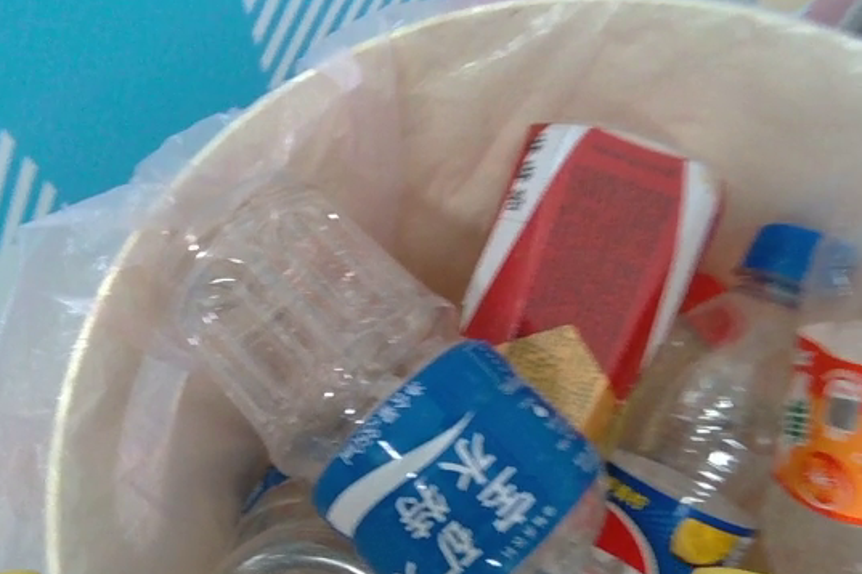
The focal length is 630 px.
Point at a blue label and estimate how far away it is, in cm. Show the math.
Location: (463, 472)
Endpoints: (369, 564), (537, 396)
Size in the image = sqrt((537 - 369)^2 + (564 - 396)^2) = 238 px
Real size ≈ 5.6 cm
Depth = focal length * real size / size in the image = 630 * 5.6 / 238 = 14.8 cm
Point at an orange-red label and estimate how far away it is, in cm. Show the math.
Location: (830, 432)
Endpoints: (829, 326), (829, 515)
Size in the image = 515 - 326 = 189 px
Real size ≈ 5.0 cm
Depth = focal length * real size / size in the image = 630 * 5.0 / 189 = 16.7 cm
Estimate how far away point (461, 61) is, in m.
0.20
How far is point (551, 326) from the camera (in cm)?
19.2
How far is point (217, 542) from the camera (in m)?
0.21
